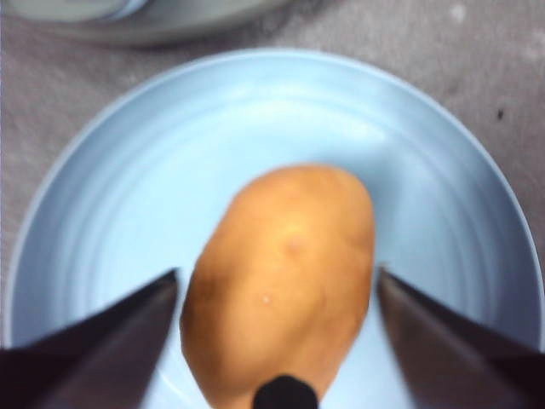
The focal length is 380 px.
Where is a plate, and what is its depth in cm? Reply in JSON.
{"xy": [127, 170], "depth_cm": 17.0}
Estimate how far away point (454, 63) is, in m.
0.185
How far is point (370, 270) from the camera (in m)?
0.121
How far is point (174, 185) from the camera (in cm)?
17.3
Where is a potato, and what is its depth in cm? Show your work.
Location: (284, 272)
Edge pixels: (189, 286), (370, 286)
Size in the image = 370 − 189 = 181 px
Physical size ≈ 5.5 cm
Depth = focal length × physical size / size in the image = 380 × 5.5 / 181 = 11.5 cm
